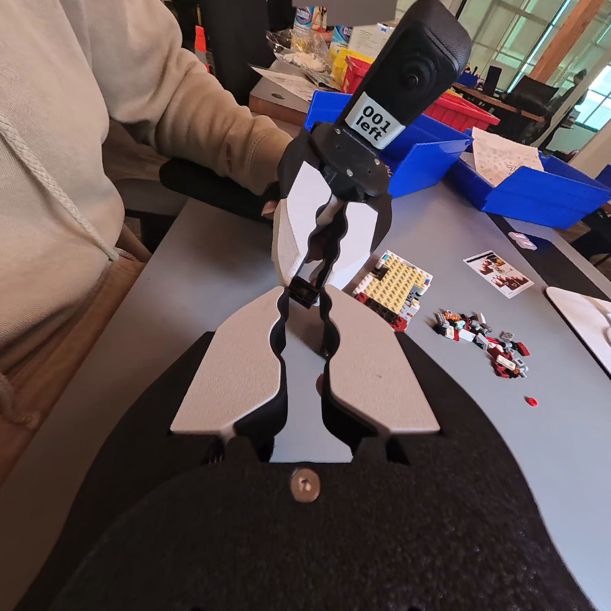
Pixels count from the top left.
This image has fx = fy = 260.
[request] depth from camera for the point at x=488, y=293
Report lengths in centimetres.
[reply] Approx. 35.5 centimetres
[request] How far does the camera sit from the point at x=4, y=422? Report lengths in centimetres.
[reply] Approx. 15.2 centimetres
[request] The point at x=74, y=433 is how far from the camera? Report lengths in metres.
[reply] Approx. 0.146 metres
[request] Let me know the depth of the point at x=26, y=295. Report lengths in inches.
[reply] Approx. 5.8 inches
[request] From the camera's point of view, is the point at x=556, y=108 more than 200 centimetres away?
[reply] Yes
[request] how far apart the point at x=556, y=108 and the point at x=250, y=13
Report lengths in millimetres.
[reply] Approx. 5368 millimetres
